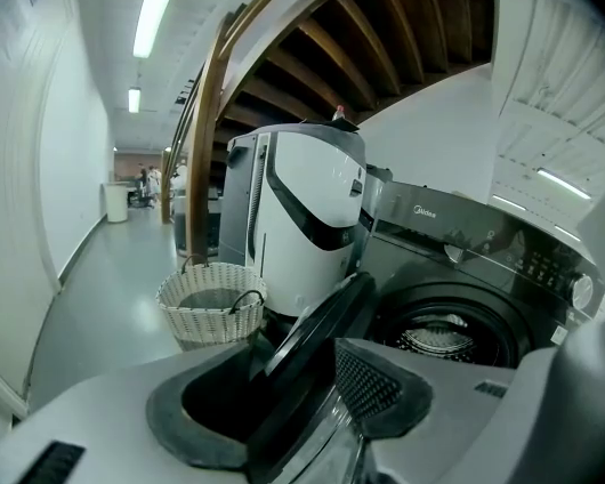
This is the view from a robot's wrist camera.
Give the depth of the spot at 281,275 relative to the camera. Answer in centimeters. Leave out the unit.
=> 70.1
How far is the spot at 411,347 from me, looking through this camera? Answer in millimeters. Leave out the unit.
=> 671
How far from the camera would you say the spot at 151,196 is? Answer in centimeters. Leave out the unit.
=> 325.7
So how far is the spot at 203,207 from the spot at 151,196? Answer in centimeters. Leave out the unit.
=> 357.6
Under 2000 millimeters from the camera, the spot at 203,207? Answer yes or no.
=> Yes.
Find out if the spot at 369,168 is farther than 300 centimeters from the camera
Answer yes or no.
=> No.
